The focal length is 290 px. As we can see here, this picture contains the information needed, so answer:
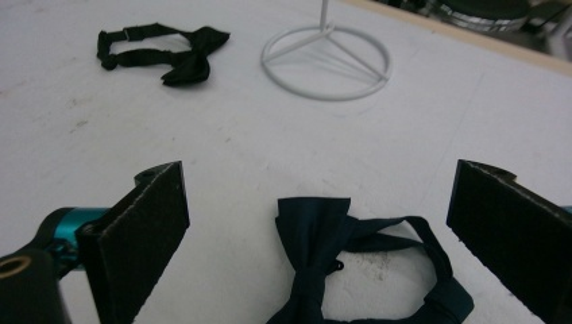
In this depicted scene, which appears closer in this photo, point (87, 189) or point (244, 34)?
point (87, 189)

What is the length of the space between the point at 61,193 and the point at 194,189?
0.09 meters

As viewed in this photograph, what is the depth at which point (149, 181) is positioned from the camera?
7.6 cm

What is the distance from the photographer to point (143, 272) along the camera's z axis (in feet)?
0.23

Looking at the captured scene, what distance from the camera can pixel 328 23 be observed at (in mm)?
351

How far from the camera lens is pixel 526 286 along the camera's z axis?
0.221 feet

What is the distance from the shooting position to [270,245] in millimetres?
185

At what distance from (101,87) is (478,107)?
1.160 feet

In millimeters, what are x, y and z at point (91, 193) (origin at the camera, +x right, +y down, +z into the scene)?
(-137, 23, 205)

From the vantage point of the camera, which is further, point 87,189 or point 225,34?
point 225,34

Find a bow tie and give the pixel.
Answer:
(317, 257)

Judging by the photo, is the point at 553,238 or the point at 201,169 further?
the point at 201,169

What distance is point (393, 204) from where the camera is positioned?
0.668 ft

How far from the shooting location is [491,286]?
169mm

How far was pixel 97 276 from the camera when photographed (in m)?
0.06

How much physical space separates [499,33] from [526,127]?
2.828ft

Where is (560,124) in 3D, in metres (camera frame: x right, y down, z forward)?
(0.240, -0.032, 0.254)

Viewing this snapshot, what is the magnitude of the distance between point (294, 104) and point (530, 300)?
0.728 ft
